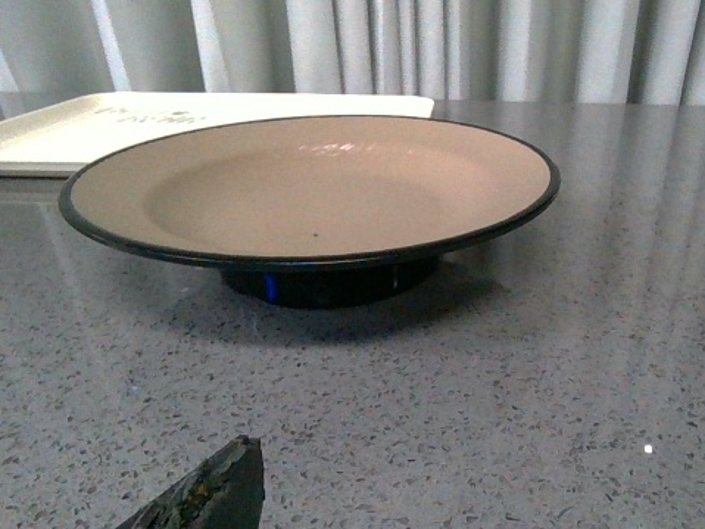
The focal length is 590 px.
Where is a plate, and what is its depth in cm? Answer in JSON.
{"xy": [281, 198], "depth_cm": 32.7}
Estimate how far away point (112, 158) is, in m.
0.29
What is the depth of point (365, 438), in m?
0.18
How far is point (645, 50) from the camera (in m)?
0.67
